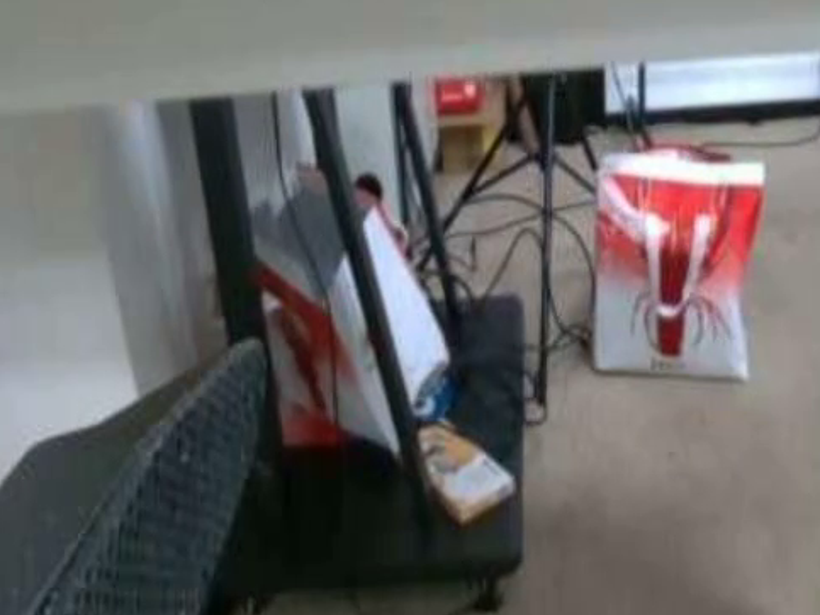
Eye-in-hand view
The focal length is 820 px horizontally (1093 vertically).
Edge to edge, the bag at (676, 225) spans twenty-six centimetres.
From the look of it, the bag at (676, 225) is one hundred forty-four centimetres from the camera.
